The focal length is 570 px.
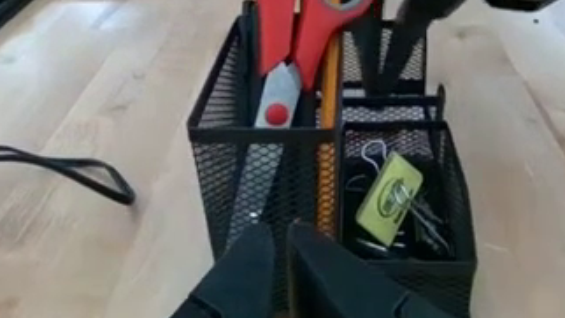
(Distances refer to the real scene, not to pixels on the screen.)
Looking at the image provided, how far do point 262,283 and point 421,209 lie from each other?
218 mm

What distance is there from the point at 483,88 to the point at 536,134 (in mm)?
59

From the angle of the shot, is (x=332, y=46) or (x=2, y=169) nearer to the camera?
(x=332, y=46)

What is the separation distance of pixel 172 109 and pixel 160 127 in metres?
0.025

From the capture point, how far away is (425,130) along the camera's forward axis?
0.315 m

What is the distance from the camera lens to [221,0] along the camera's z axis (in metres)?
0.595

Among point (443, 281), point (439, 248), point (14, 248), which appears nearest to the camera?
point (443, 281)

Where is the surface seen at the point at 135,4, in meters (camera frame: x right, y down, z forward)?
(-0.164, -0.173, 0.617)

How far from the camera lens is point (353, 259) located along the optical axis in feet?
0.291

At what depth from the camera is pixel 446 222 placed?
0.919 feet

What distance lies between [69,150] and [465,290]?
0.890 feet

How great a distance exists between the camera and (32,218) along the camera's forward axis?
1.077 ft

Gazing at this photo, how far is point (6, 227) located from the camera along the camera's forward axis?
0.322 meters

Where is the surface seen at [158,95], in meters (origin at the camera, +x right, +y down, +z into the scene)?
(-0.098, -0.050, 0.439)

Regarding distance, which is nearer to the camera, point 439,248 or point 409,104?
point 439,248

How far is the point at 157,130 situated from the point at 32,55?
217mm

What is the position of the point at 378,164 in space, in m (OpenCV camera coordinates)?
(0.049, 0.003, 0.303)

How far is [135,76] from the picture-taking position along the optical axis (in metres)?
0.469

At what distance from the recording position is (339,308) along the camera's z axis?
7.3 centimetres

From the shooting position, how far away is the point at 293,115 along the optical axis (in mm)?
224

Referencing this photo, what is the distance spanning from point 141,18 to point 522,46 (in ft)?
1.175

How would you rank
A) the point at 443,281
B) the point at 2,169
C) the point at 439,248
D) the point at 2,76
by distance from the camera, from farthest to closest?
the point at 2,76 > the point at 2,169 > the point at 439,248 > the point at 443,281

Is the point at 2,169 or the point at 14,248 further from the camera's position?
the point at 2,169
